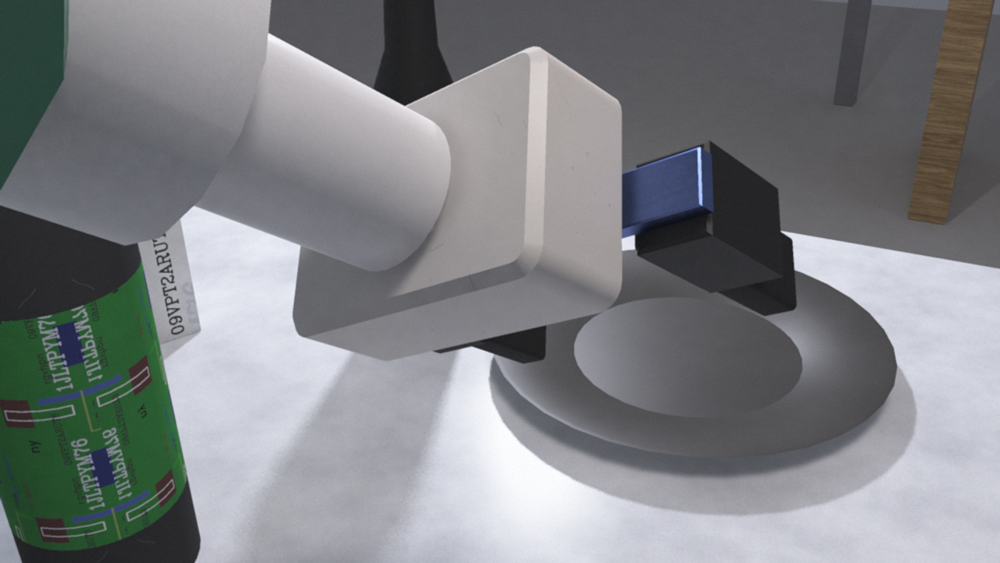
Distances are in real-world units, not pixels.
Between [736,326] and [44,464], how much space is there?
0.41 metres

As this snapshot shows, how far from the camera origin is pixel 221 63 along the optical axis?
17.8 centimetres

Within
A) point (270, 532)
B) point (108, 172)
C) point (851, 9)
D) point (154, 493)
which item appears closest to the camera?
point (108, 172)

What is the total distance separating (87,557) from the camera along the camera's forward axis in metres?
0.41

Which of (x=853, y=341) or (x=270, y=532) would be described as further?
(x=853, y=341)

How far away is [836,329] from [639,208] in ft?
1.34

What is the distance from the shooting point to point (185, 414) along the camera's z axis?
561mm

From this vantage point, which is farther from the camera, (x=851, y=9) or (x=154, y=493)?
(x=851, y=9)

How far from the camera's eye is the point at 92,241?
14.27 inches

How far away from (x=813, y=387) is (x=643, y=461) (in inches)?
4.62

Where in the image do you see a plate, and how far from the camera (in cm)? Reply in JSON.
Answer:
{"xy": [711, 369], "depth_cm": 58.5}

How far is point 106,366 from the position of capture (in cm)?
38.2

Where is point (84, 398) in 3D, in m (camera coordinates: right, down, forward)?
(-0.161, 0.045, 0.380)

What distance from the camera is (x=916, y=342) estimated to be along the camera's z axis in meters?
0.61

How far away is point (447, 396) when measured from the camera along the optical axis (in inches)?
22.53

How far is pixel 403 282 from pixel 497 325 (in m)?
0.03

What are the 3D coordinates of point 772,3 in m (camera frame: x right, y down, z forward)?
(1.300, -1.327, 4.689)

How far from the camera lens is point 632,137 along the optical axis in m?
3.07
